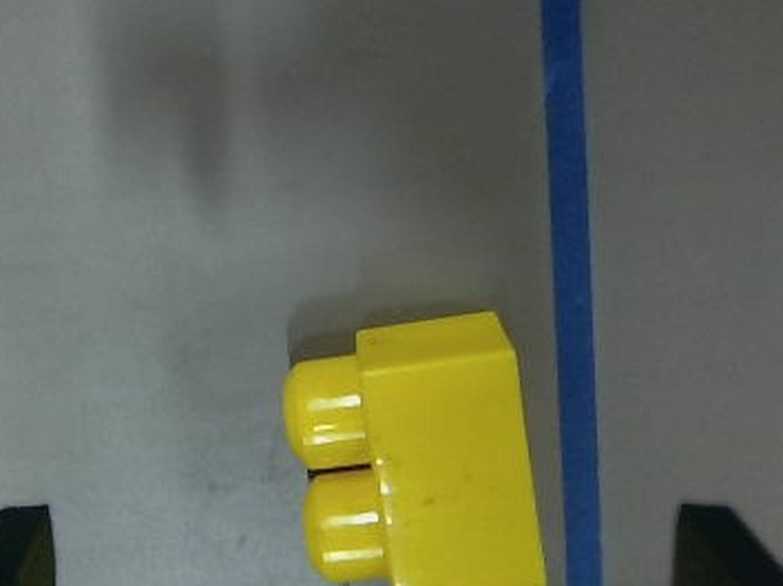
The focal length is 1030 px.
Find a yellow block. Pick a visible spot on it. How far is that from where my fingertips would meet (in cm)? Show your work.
Where the fingertips would meet: at (370, 522), depth: about 16.0 cm
Yellow block: at (434, 520), depth: about 24.6 cm
Ahead = object depth - fingertip depth = 24.6 - 16.0 = 8.6 cm
Right of the fingertips: about 2.2 cm
Down from the fingertips: about 3.1 cm
Straight-line distance = sqrt(ahead^2 + right^2 + down^2) = sqrt(8.6^2 + 2.2^2 + 3.1^2) = 9.4 cm
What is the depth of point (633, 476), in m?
0.275
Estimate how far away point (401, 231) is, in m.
0.265
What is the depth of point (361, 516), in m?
0.252
